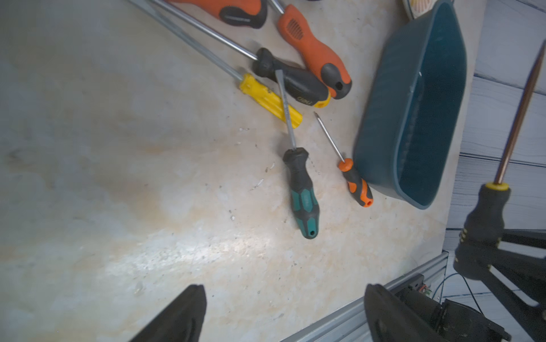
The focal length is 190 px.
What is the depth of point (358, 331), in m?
0.346
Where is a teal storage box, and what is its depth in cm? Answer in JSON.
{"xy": [433, 59], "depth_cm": 32.7}
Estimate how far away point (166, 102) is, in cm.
14.2
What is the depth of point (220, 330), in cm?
19.2
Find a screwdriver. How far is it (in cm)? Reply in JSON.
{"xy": [306, 209], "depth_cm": 20.1}
